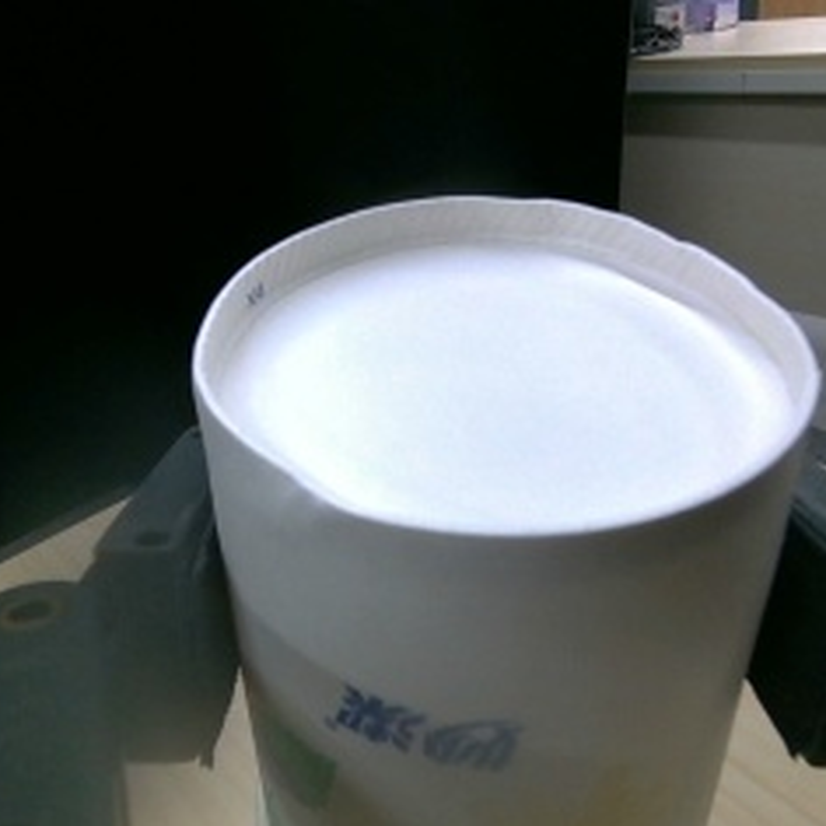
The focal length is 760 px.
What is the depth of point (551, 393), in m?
0.072
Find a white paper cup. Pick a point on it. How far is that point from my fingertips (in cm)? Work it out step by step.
Where the fingertips would meet: pixel (465, 463), depth ≈ 11.2 cm
White paper cup: pixel (505, 386), depth ≈ 7.3 cm
Ahead = object depth - fingertip depth = 7.3 - 11.2 = -3.9 cm
Right of the fingertips ≈ 0.1 cm
Down from the fingertips ≈ -1.0 cm
Straight-line distance = √(ahead² + right² + down²) = √((-3.9)² + 0.1² + (-1.0)²) = 4.0 cm
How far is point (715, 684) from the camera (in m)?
0.069
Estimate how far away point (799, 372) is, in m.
0.068
